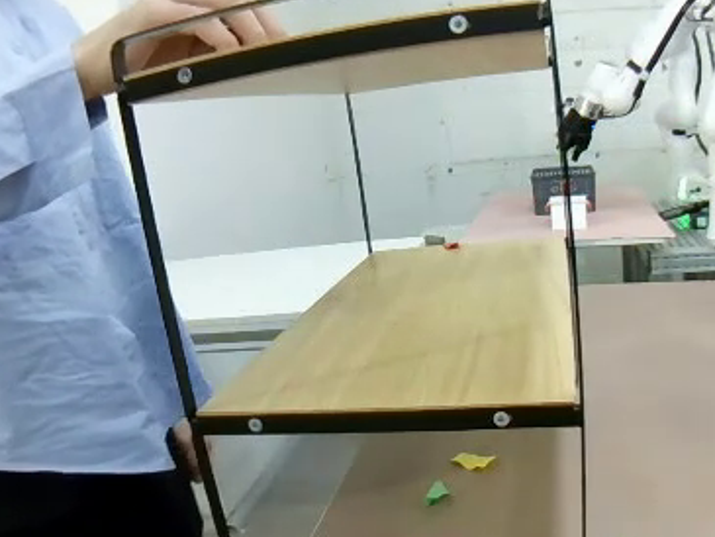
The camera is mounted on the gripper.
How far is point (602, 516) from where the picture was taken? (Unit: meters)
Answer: 0.48 m
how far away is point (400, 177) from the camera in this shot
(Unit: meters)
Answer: 3.70 m
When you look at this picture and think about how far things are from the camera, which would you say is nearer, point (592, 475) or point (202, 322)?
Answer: point (592, 475)
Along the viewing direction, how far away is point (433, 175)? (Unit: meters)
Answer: 3.66 m
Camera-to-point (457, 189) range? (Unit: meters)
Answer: 3.65 m
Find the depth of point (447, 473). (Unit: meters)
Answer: 0.59 m
